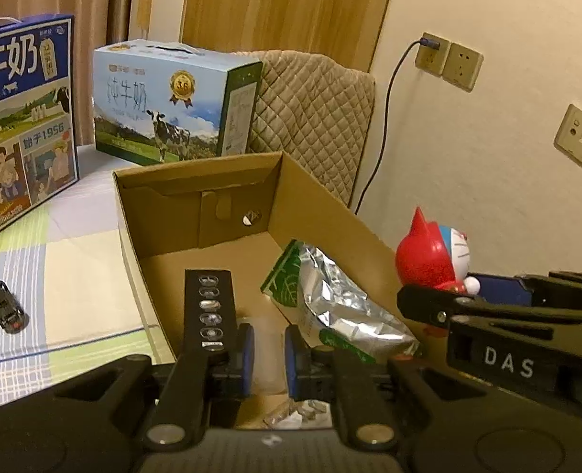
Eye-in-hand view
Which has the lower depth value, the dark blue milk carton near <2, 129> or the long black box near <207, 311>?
The long black box.
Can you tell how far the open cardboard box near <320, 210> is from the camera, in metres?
Around 0.402 m.
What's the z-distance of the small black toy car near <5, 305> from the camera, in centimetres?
Around 29.5 cm.
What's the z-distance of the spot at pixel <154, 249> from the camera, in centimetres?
Around 42.4 cm.
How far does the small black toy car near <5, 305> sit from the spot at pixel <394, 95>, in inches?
Around 35.2 in.
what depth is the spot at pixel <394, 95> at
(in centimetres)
Around 82.7 cm.
